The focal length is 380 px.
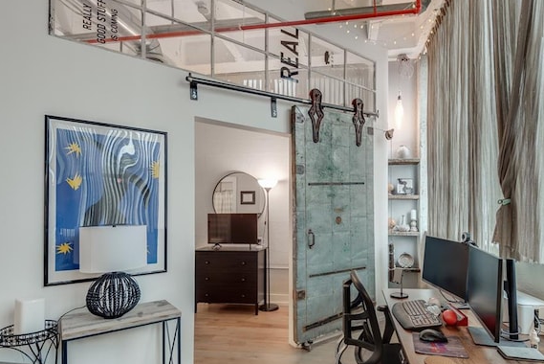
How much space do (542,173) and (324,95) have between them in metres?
2.75

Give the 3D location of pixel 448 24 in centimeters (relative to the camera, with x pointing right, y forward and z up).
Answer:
(189, 404, 168)

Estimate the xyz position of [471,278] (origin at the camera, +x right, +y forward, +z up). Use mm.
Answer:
(1167, 2221, -562)

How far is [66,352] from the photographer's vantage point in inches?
91.6

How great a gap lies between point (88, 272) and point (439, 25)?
4.47m

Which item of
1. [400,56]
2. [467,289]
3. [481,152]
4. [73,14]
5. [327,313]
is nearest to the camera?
[467,289]

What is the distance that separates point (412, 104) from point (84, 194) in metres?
4.80

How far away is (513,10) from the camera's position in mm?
2582

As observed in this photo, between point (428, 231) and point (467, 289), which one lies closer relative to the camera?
point (467, 289)

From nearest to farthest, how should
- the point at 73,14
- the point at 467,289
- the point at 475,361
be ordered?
1. the point at 475,361
2. the point at 467,289
3. the point at 73,14

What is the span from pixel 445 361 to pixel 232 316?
3752mm

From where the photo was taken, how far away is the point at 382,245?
516 centimetres

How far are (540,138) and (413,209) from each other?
348cm

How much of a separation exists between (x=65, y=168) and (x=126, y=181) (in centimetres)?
45

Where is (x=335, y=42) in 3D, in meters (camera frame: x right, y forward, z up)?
(0.79, 4.71, 1.74)

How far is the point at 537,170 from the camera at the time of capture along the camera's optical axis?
226 centimetres

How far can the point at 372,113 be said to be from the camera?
4937 mm

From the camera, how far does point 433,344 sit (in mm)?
1948

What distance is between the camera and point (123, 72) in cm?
296

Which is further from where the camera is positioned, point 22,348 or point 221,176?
point 221,176

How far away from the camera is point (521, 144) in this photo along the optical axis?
93.6 inches

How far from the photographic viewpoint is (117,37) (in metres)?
2.98

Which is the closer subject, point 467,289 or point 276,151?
point 467,289
